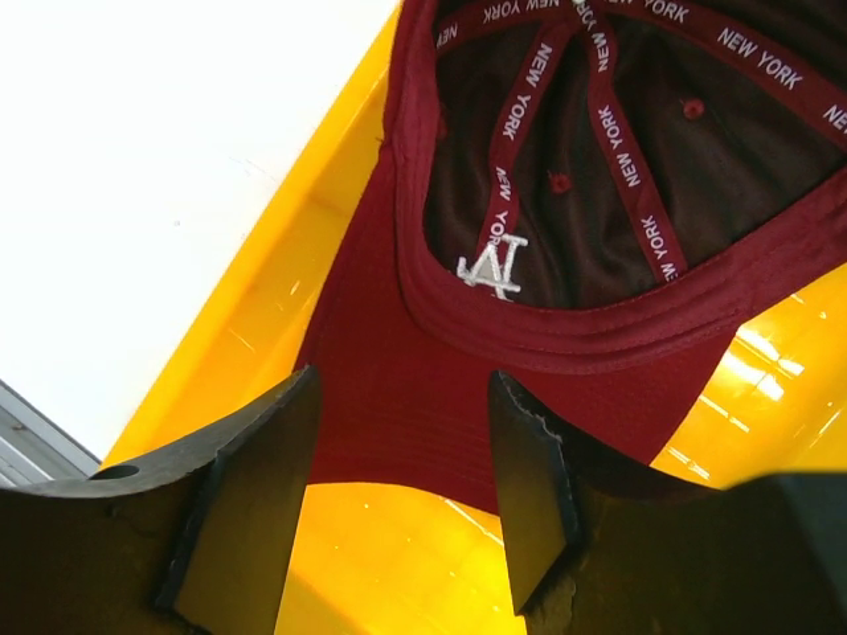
Operator: Should a planner that only sees the left half of the picture be able to grasp the yellow tray seen at (x=253, y=324)?
Robot: yes
Operator: From the wrist camera's view, on which side of the gripper, left or right, could another object sit while sharing the dark red cap seen at (x=569, y=199)'s side?
Robot: right
Operator: If I crop the image to keep only what lies right of the gripper, will the dark red cap seen at (x=569, y=199) still be in the crop?
Robot: yes
